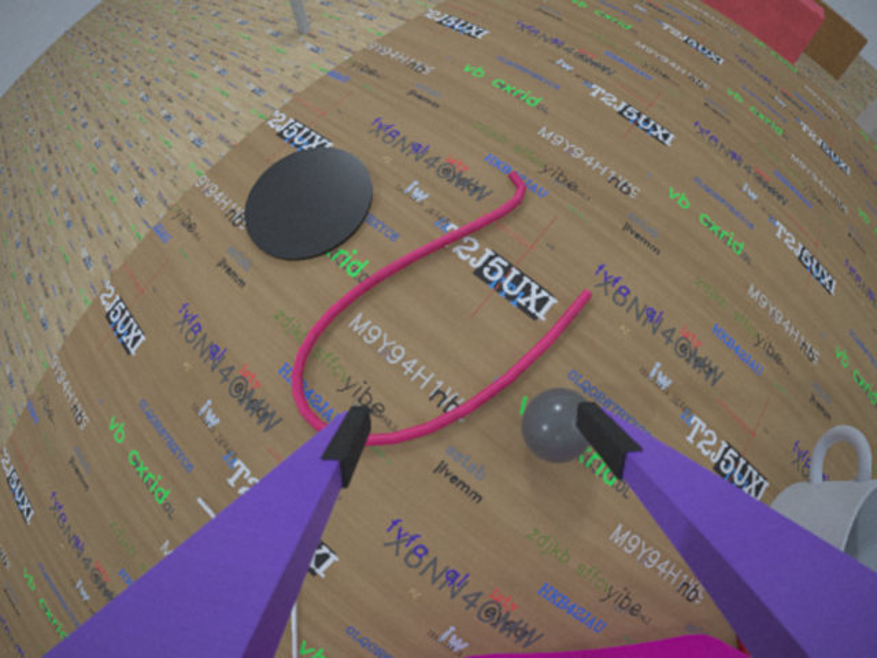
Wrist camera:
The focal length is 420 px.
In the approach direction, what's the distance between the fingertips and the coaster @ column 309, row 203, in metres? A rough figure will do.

0.16 m.

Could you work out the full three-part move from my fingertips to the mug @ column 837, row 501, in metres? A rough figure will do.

Right by 0.22 m, down by 0.07 m, forward by 0.01 m.

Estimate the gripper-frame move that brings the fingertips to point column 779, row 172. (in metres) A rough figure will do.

Right by 0.31 m, up by 0.15 m, forward by 0.19 m.

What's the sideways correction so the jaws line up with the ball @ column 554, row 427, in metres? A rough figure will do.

Right by 0.04 m.

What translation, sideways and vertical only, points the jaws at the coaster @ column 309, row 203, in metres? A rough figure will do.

Left by 0.10 m, up by 0.09 m.

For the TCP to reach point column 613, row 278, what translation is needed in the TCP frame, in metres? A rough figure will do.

Right by 0.10 m, up by 0.04 m, forward by 0.14 m.

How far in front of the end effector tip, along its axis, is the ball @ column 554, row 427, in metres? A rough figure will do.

0.06 m.

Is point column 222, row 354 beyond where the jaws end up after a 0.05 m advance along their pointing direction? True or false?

True.

